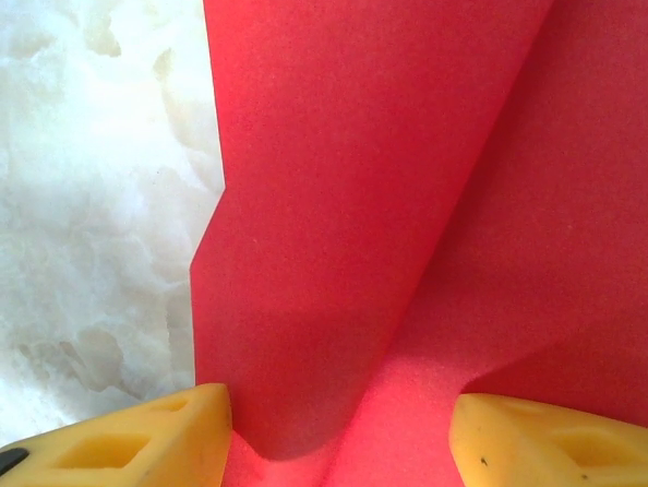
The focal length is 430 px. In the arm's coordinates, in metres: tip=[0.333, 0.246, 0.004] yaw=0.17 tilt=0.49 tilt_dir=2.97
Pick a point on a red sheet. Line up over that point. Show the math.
Red sheet: at (364, 88)
Spot straight below the gripper: (352, 403)
Offset right in the image ≈ 0.004 m
Offset up in the image ≈ 0.064 m
Image right, in the arm's axes = (cos(yaw), sin(yaw)) = (cos(0.17), sin(0.17)) = (0.986, 0.169)
Image up, in the arm's axes = (-sin(yaw), cos(yaw)) = (-0.169, 0.986)
Move = offset right * image right + offset up * image up = 0.004 * (0.986, 0.169) + 0.064 * (-0.169, 0.986) = (-0.007, 0.064) m
Goal = tip + move = (0.333, 0.246) + (-0.007, 0.064) = (0.326, 0.310) m
Distance to move = sqrt((-0.007)^2 + 0.064^2) = 0.064 m
Lined up already (within 0.02 m)? 0.064 >= 0.02, so no
